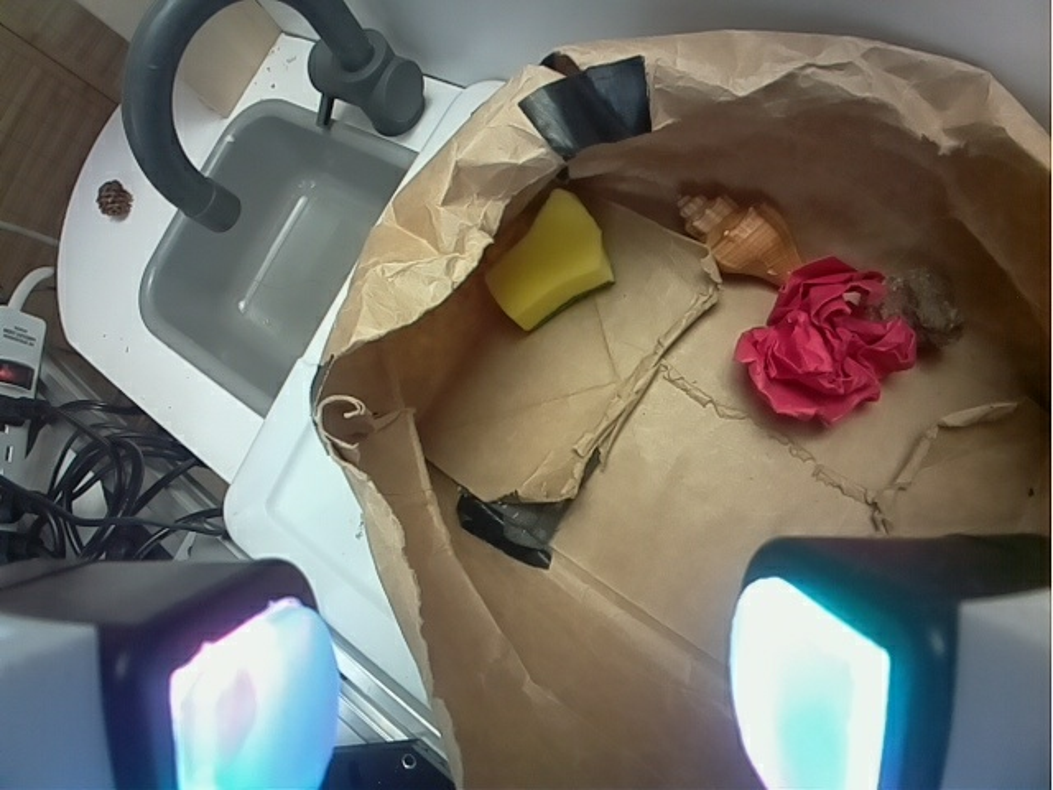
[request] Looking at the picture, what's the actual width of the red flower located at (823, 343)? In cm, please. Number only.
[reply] 5.4
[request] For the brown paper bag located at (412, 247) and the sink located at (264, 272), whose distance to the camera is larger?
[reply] sink
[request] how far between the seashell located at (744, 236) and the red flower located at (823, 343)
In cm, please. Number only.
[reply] 5.8
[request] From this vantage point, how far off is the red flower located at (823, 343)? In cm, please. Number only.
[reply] 18.4
